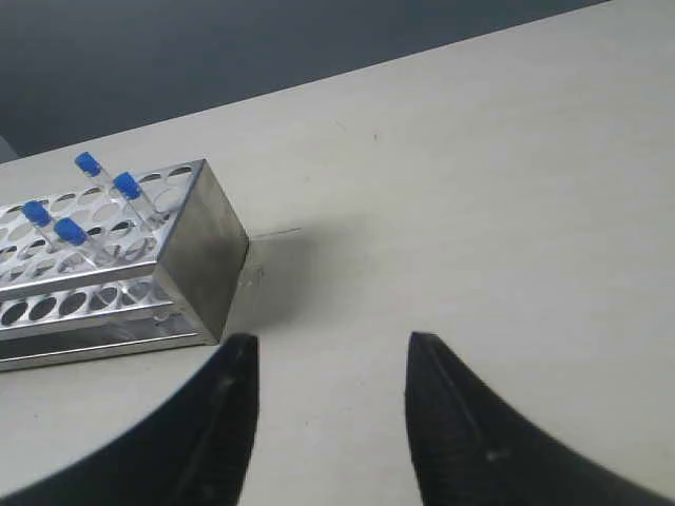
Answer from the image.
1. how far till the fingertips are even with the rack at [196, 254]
Still 22.6 cm.
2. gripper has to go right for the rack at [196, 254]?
no
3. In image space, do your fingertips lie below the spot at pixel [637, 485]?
No.
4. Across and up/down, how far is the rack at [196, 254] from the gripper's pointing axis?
Move 9.2 cm left and 6.7 cm down.
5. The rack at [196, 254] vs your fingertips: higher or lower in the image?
The rack at [196, 254] is higher in the image.
